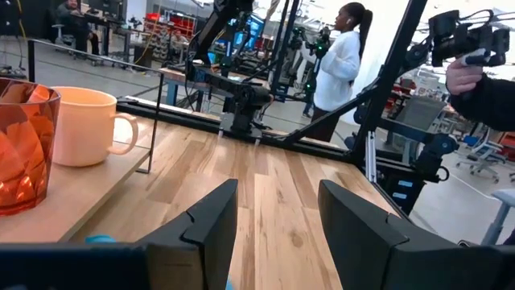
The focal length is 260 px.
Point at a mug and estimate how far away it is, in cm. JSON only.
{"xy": [84, 125], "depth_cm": 31.8}
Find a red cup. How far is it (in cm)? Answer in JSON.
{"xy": [20, 149], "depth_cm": 22.8}
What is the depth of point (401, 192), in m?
0.838
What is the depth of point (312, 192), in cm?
56.2
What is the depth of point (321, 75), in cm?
221.6
